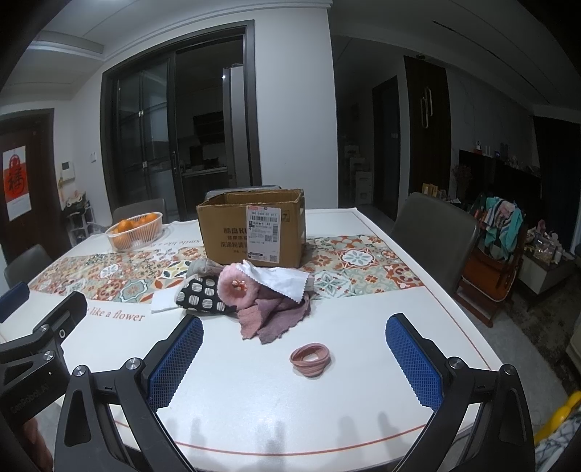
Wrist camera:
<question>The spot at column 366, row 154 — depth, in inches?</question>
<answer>138.8 in.</answer>
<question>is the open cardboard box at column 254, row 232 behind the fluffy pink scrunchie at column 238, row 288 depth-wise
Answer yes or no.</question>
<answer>Yes.</answer>
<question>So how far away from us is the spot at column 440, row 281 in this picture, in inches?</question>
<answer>17.7 in.</answer>
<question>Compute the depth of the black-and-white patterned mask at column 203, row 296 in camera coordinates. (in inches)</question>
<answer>14.1 in.</answer>
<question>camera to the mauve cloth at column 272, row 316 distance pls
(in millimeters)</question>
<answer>354 mm.</answer>
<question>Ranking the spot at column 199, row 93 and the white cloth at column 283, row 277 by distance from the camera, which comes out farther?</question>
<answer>The spot at column 199, row 93.</answer>
